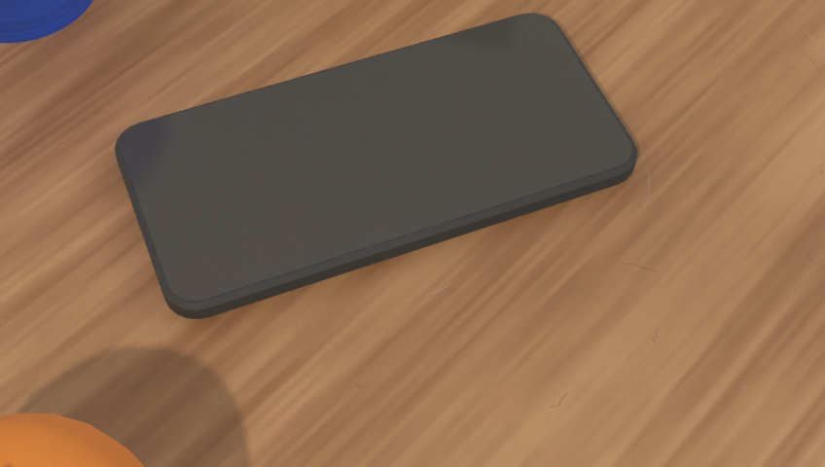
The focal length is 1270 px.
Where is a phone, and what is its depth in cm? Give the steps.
Pixel: (367, 161)
Edges: (141, 230), (595, 83)
Span in the image = √((595 - 141)² + (230 - 83)²) = 477 px
True span ≈ 15.0 cm
Depth = focal length × true span / span in the image = 1270 × 15.0 / 477 = 39.9 cm
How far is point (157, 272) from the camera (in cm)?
36.5
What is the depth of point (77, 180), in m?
0.39
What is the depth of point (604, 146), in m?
0.39
